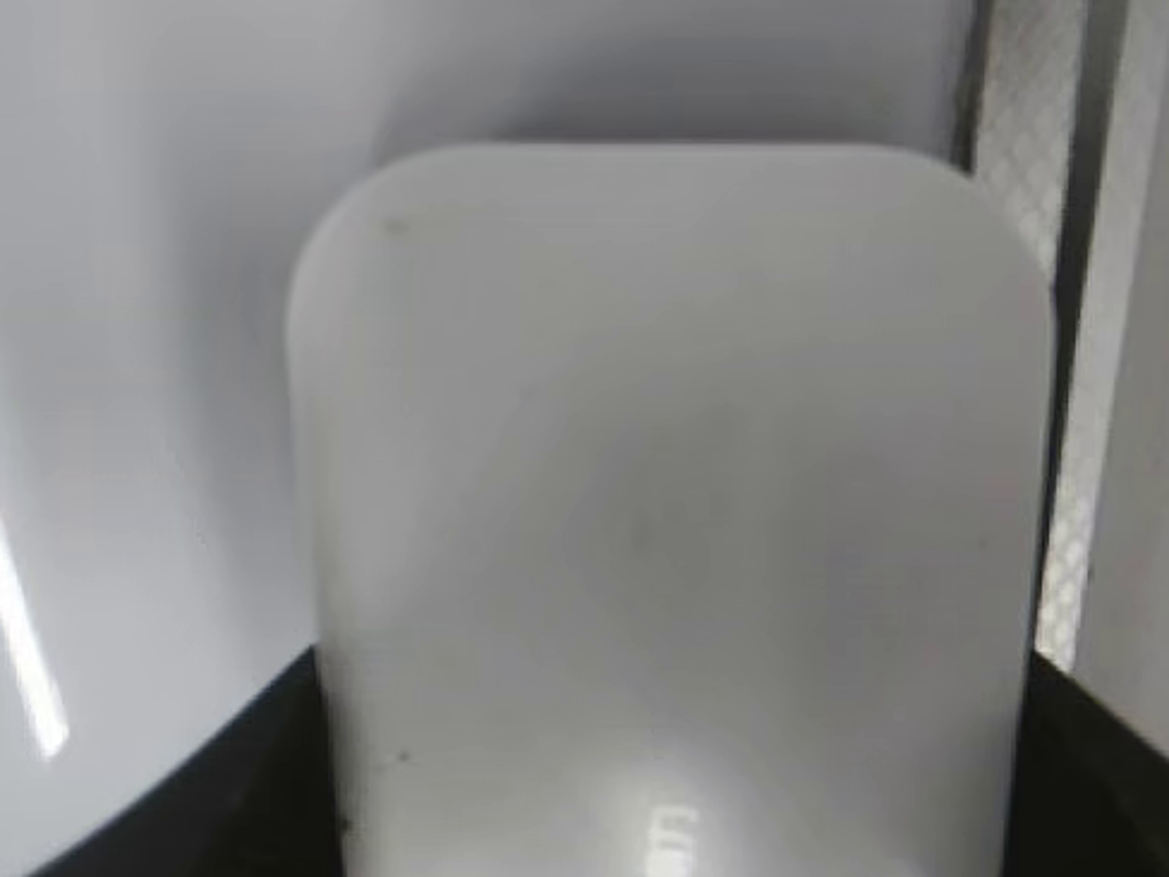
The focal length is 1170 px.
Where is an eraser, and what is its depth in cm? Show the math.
Pixel: (674, 588)
Opposite edges: (322, 615), (1028, 615)
Size in the image = 1028 − 322 = 706 px
True size ≈ 6.1 cm
Depth = focal length × true size ÷ size in the image = 1170 × 6.1 ÷ 706 = 10.1 cm
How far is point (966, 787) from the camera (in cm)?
10.5
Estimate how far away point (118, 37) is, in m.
0.117
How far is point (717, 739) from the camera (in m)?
0.104
